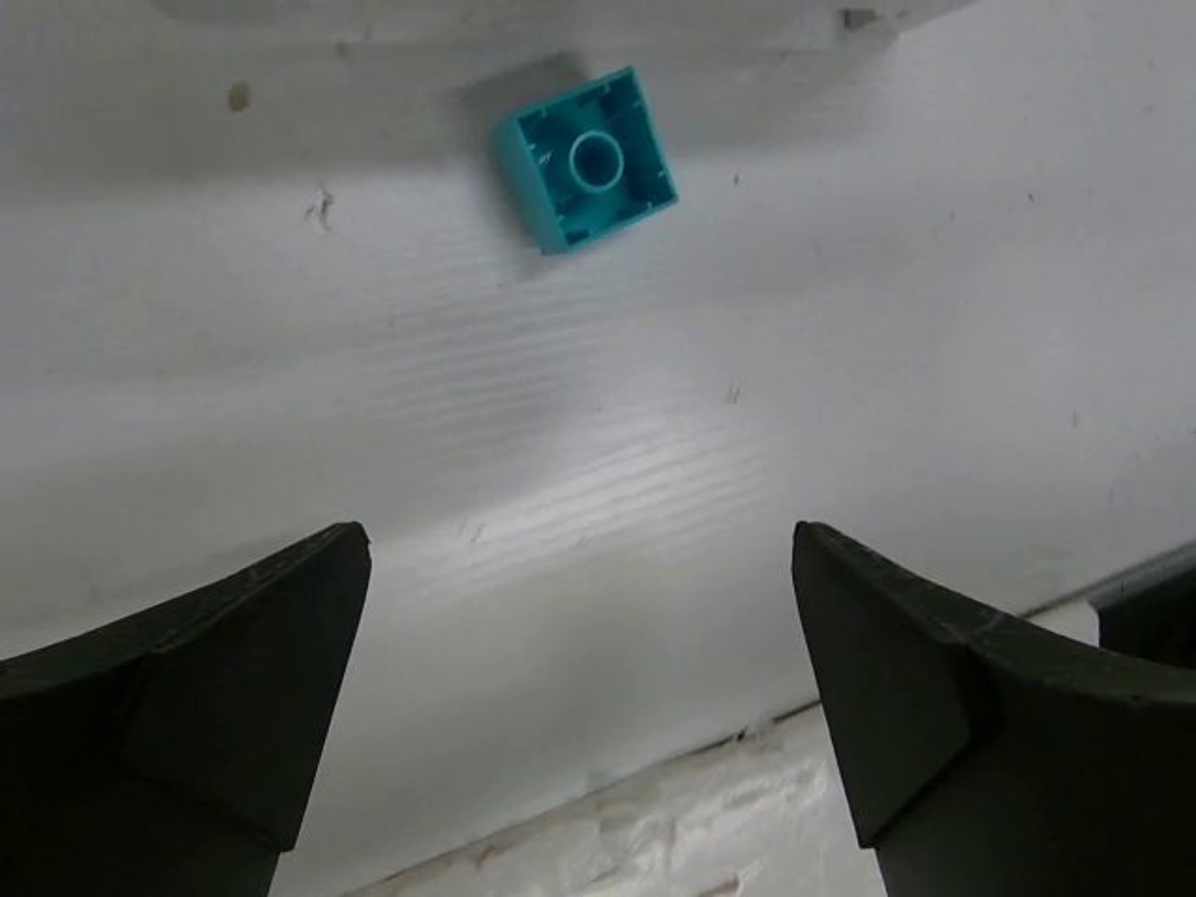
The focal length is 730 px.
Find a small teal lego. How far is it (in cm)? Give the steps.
Pixel: (583, 163)
Edge pixels: (514, 193), (657, 136)
Size in pixels = sqrt((657 - 514)^2 + (193 - 136)^2) = 154 px
Real size ≈ 3.6 cm
Distance = focal length * real size / size in pixels = 730 * 3.6 / 154 = 17.1 cm
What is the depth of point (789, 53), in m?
0.20
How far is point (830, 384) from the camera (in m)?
0.23
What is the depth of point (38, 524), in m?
0.16
